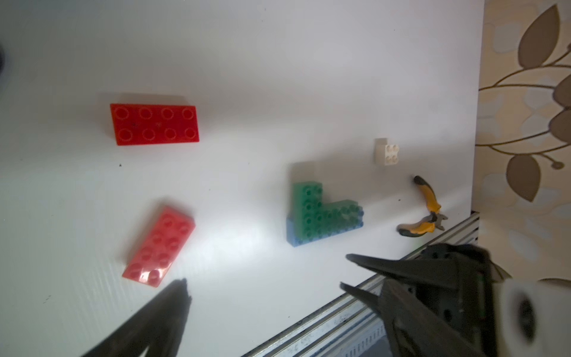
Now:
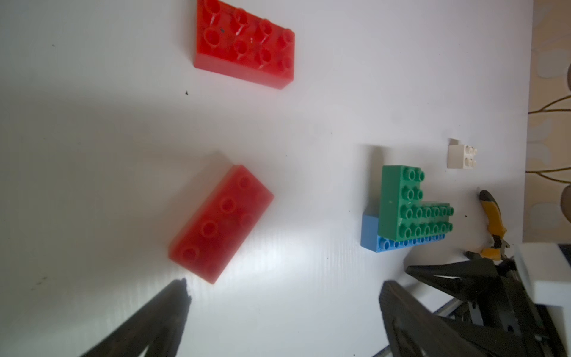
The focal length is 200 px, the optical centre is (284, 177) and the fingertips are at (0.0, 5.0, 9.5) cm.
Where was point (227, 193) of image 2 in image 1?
[155, 232]
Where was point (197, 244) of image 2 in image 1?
[140, 265]
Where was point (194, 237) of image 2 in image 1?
[137, 262]
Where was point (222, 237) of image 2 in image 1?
[157, 259]
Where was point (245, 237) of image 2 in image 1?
[175, 256]
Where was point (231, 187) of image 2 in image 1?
[158, 228]
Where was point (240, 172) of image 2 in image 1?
[164, 216]
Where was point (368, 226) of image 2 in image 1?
[289, 227]
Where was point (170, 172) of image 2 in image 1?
[117, 220]
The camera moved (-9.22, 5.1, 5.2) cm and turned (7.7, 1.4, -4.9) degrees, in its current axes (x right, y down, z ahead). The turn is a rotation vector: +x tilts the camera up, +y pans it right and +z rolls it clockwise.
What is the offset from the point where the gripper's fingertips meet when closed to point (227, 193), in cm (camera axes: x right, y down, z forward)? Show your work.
Same point in image 1: (155, 232)
Lens distortion: small
Without the rotation = (155, 232) rotated by (-7.7, -1.4, 4.9) degrees = (136, 251)
Parallax in x = 136 - 227 = -91 px
Pixels from centre = 136 - 284 = -148 px
Depth = (focal length · move right - pixels from centre · move ahead) / parallax = (200 · (-9.22) - (-148) · 5.2) / (-91) = (-1844 - (-769.6)) / (-91) = -1074.4 / (-91) = 11.8 cm
Right of the camera = (x - centre x) · depth / focal length = (227 - 284) · 11.8 / 200 = -3.4 cm
Down from the camera = (y - centre y) · depth / focal length = (193 - 177) · 11.8 / 200 = 0.9 cm
Offset = (right, down, depth) - fingertips = (-3.4, 0.9, 11.8) - (0.0, 5.0, 9.5) = (-3.4, -4.1, 2.3) cm
Between the fingers? no
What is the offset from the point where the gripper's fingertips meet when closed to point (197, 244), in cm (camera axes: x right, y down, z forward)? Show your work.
Same point in image 1: (140, 265)
Lens distortion: small
Without the rotation = (140, 265) rotated by (-7.7, -1.4, 4.9) degrees = (113, 287)
Parallax in x = 113 - 197 = -84 px
Pixels from centre = 113 - 284 = -171 px
Depth = (focal length · move right - pixels from centre · move ahead) / parallax = (200 · (-9.22) - (-171) · 5.2) / (-84) = (-1844 - (-889.2)) / (-84) = -954.8 / (-84) = 11.4 cm
Right of the camera ≈ -4.9 cm
Down from the camera ≈ 3.5 cm
Offset = (right, down, depth) - fingertips = (-4.9, 3.5, 11.4) - (0.0, 5.0, 9.5) = (-4.9, -1.5, 1.9) cm
Between the fingers? no
